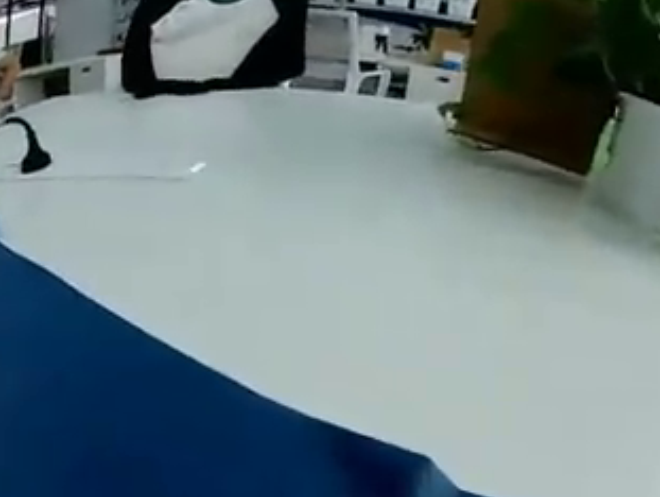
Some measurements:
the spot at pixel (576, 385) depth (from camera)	0.169 metres
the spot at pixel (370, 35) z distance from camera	2.678 metres
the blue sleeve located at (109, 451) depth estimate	0.129 metres
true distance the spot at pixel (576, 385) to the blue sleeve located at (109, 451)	0.191 metres
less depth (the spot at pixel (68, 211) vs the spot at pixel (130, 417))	the spot at pixel (130, 417)
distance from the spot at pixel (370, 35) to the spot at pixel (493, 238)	2.756 metres
